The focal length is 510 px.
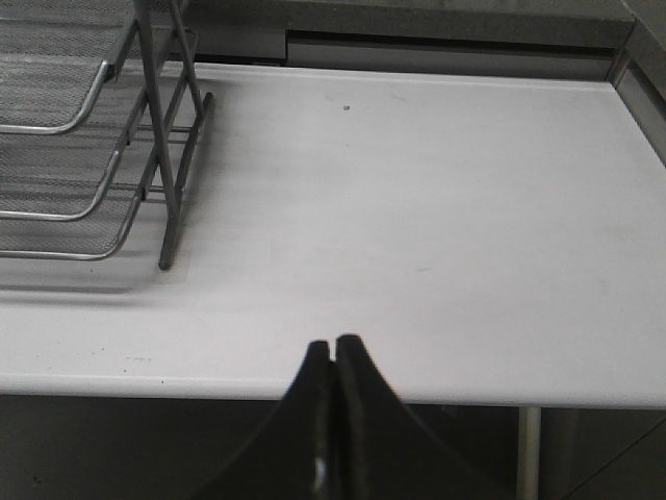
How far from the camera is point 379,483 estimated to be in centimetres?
6.1

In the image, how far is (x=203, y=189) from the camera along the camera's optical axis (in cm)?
55.5

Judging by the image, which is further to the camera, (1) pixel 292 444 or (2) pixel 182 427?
(2) pixel 182 427

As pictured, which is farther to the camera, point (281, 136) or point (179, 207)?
point (281, 136)

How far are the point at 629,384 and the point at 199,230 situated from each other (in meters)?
0.408

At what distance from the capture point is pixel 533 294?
48.2cm

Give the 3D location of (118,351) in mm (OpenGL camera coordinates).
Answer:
(-173, -93, -422)

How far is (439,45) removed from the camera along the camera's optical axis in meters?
0.702

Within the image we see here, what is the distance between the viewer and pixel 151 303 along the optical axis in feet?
1.490

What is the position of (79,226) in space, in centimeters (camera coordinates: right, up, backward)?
(-22.7, 1.0, -46.9)

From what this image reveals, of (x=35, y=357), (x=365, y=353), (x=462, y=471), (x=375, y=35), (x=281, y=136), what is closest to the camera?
(x=462, y=471)

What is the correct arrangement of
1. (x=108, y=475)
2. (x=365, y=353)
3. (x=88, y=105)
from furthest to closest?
(x=108, y=475) > (x=88, y=105) > (x=365, y=353)

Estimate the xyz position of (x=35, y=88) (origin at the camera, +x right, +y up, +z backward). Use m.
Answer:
(-0.218, 0.111, -0.383)

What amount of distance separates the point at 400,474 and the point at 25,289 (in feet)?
1.584

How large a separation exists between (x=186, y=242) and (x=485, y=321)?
29.1 cm

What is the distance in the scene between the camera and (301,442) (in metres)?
0.073

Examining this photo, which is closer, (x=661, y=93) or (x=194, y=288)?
(x=194, y=288)

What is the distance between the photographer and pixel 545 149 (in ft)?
2.067

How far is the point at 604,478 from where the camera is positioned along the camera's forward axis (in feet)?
2.252

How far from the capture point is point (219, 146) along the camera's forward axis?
1.977 feet

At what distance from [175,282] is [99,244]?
0.236ft

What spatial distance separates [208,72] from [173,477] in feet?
2.615

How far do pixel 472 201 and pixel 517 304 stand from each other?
5.36 inches
